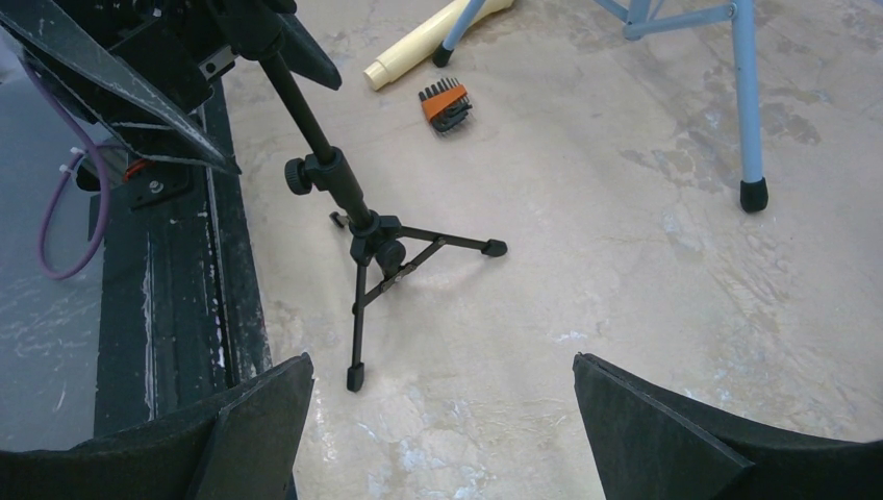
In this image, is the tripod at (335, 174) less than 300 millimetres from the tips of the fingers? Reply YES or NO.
YES
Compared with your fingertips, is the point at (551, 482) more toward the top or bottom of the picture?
The point at (551, 482) is nearer the bottom of the picture than the fingertips.
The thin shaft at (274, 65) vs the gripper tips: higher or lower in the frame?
In the frame, the thin shaft at (274, 65) appears higher than the gripper tips.
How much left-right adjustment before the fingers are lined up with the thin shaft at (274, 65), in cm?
About 7.6 centimetres to the left, I think.
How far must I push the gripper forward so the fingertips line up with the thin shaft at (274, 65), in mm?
It's 126 millimetres.
